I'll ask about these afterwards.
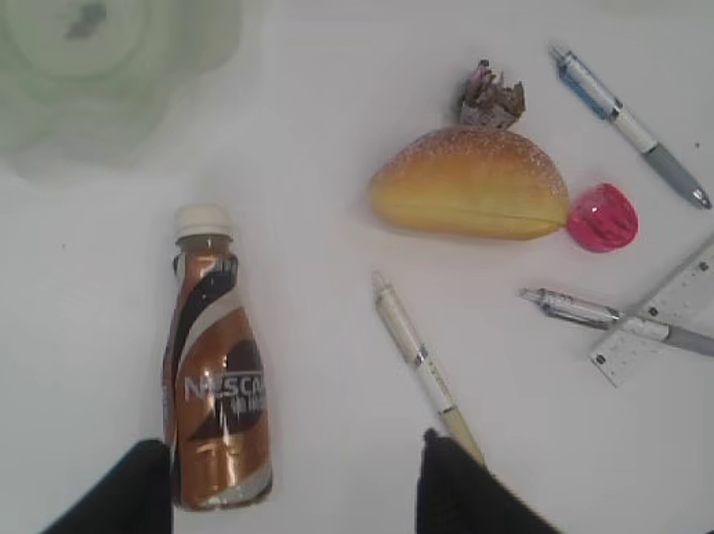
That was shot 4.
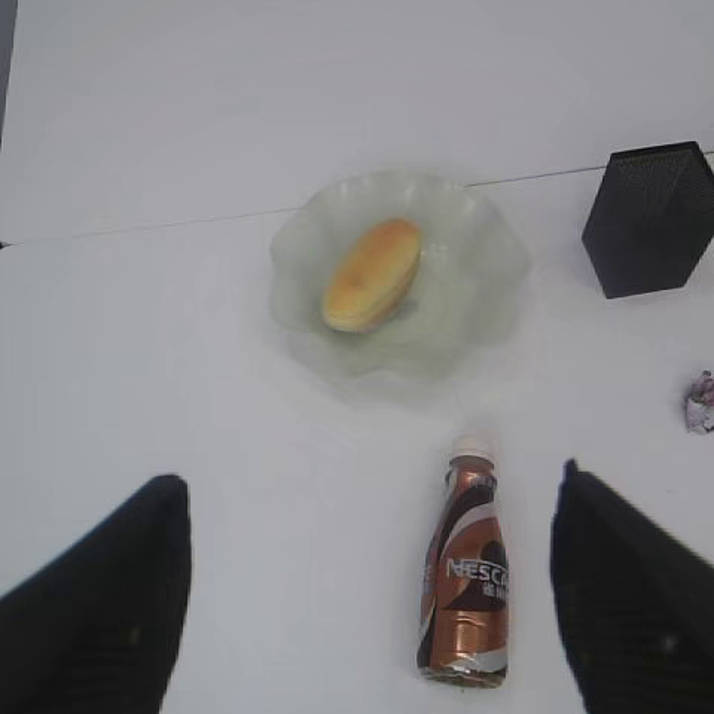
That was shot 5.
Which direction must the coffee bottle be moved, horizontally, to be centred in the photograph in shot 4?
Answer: Right
